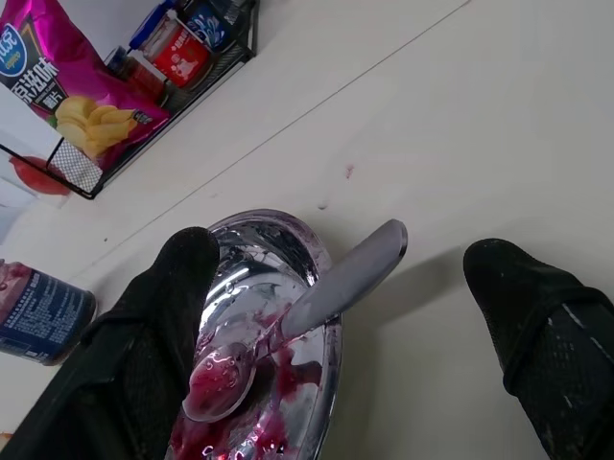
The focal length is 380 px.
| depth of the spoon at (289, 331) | 12.3 cm. |
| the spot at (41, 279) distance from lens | 26.0 cm. |
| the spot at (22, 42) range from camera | 37.6 cm. |
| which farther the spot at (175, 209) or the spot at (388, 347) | The spot at (175, 209). |
